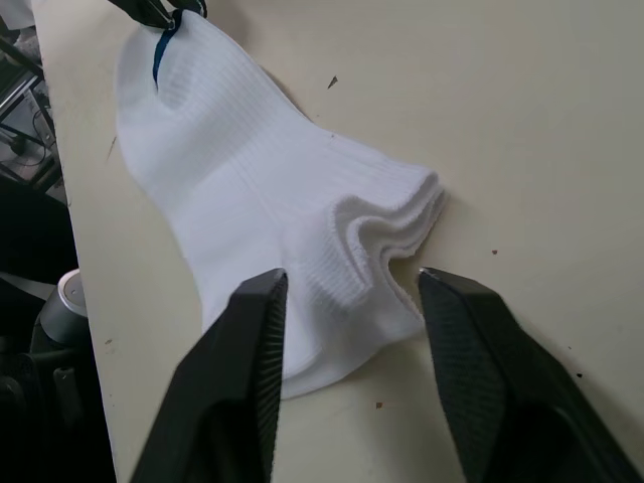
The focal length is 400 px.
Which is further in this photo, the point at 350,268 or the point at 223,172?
the point at 223,172

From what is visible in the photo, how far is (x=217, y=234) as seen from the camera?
0.16 m

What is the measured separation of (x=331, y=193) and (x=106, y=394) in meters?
0.13

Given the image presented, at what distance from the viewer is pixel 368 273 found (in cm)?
9.9

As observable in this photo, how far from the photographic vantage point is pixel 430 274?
9.4 centimetres

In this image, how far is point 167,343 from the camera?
16.7 centimetres

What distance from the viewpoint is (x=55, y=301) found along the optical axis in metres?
0.36

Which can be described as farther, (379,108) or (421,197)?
(379,108)

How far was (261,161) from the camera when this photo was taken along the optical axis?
169mm

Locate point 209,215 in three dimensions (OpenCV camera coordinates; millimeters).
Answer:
(-48, -11, 170)

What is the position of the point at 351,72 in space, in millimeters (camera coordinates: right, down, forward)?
(14, -77, 179)

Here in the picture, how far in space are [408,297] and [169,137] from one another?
0.15 metres

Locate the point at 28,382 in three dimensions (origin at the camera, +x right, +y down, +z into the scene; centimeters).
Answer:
(-21.0, 10.1, 27.8)

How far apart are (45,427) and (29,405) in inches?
0.76

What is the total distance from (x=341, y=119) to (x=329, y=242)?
0.09 m

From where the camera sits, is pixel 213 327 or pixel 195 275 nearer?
pixel 213 327

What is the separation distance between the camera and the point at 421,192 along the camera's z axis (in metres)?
0.12

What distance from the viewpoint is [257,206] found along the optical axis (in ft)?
0.52

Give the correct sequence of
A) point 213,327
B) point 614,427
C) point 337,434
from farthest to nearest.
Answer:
point 337,434
point 614,427
point 213,327

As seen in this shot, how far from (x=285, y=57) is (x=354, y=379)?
0.16 m

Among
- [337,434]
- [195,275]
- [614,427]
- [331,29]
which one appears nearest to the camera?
[614,427]

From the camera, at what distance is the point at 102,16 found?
1.130ft

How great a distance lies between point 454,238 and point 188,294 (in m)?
0.11
